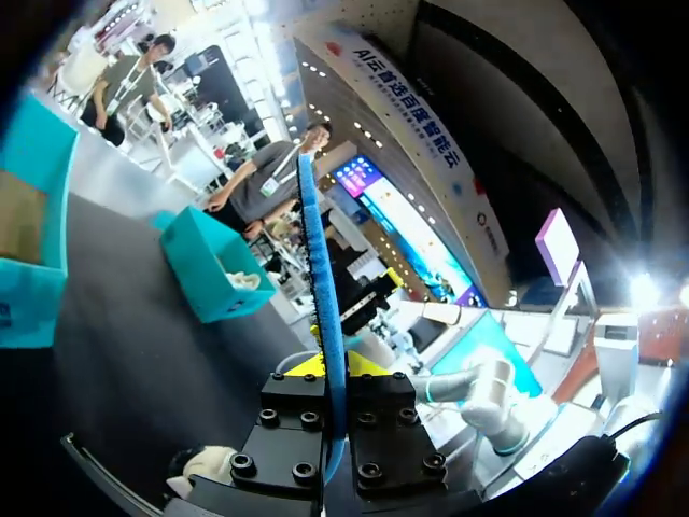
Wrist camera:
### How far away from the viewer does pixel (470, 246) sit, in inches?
approximately 200.4 in

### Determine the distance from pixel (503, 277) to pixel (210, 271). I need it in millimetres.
approximately 6529 mm

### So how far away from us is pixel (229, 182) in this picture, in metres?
approximately 1.287 m

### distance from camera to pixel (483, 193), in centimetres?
approximately 505.4 cm

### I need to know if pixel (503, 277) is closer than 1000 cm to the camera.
yes

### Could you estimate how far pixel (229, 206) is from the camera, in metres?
approximately 1.423 m

